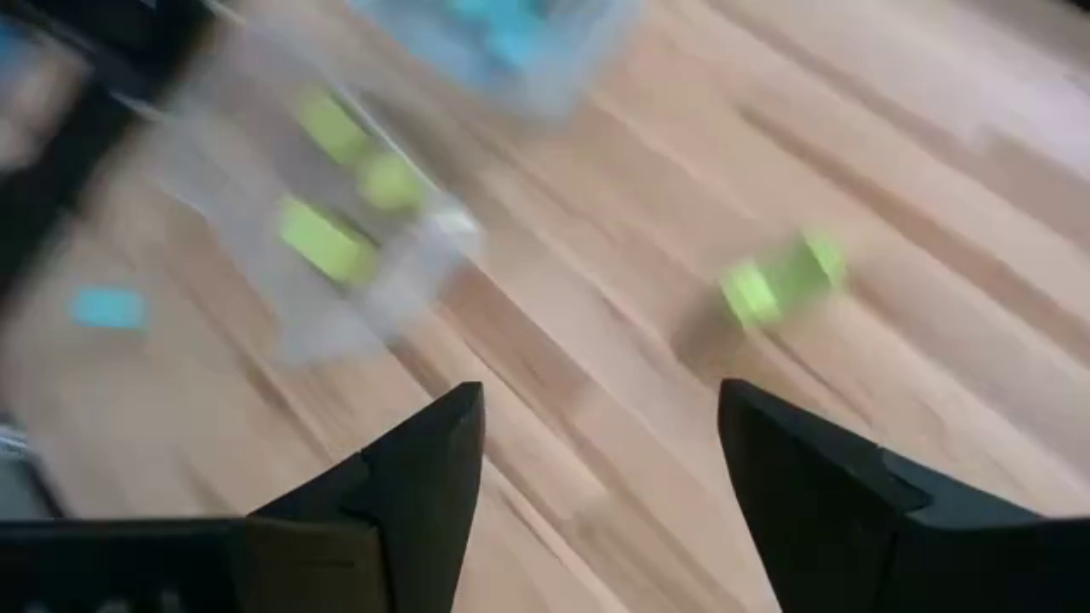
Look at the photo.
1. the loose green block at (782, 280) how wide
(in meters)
about 0.036 m
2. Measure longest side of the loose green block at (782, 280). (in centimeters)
about 6.4 cm
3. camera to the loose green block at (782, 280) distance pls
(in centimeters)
about 31.3 cm
